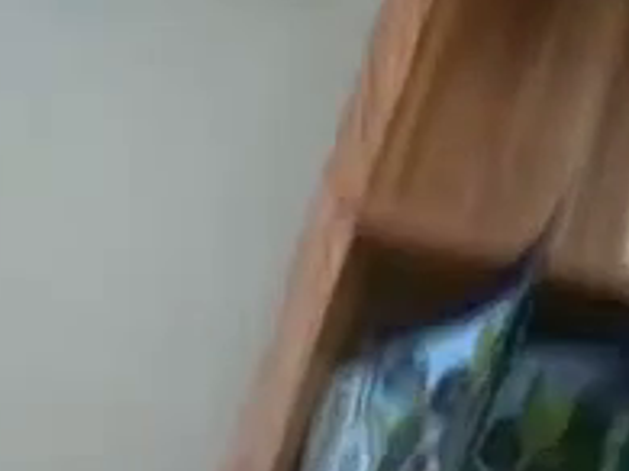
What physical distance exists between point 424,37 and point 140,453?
0.102m

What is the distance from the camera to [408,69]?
0.631 ft

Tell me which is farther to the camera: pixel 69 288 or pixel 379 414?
pixel 69 288

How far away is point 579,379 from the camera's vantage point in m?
0.157

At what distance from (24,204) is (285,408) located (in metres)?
0.106

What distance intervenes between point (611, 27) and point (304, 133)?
0.224 feet

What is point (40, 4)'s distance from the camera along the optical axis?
265 millimetres

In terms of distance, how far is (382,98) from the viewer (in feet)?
0.626

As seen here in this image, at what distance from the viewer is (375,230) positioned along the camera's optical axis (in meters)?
0.180

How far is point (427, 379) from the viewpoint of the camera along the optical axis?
16.4cm

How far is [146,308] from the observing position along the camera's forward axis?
23.2cm

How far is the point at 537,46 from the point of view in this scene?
23.0 centimetres

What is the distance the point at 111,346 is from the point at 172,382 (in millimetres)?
17

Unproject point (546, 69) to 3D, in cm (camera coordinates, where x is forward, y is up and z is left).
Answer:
(22.9, 3.4, -4.8)

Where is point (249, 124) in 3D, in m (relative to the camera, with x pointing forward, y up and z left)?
(0.244, 0.025, 0.015)

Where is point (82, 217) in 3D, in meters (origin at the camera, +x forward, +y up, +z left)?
(0.242, 0.004, 0.054)

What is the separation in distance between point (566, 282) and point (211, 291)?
8.8cm

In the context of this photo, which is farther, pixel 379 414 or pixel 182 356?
pixel 182 356

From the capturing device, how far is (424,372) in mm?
165

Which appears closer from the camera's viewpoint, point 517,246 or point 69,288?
point 517,246

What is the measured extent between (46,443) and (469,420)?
0.351 feet
